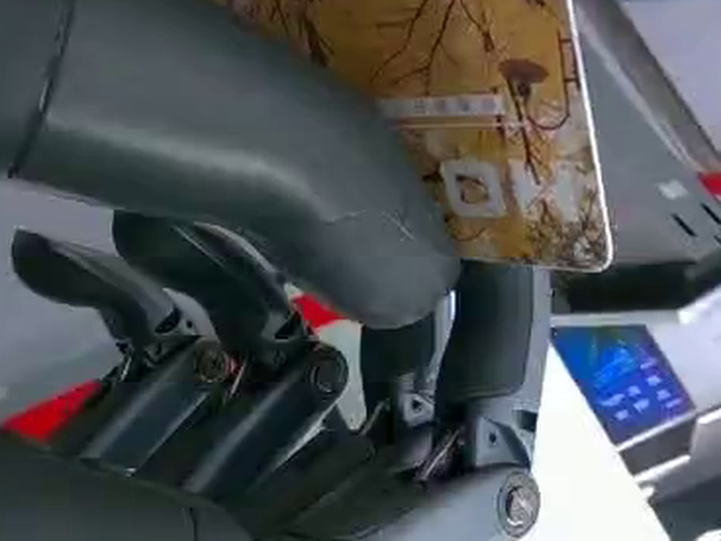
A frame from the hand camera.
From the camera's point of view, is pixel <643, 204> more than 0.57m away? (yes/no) Yes.
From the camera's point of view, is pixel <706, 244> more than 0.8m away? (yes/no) Yes.
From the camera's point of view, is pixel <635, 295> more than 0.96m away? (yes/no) Yes.
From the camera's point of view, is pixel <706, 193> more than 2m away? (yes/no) No.
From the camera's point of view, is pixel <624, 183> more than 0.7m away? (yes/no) Yes.
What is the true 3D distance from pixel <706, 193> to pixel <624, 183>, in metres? Approximately 0.16m.
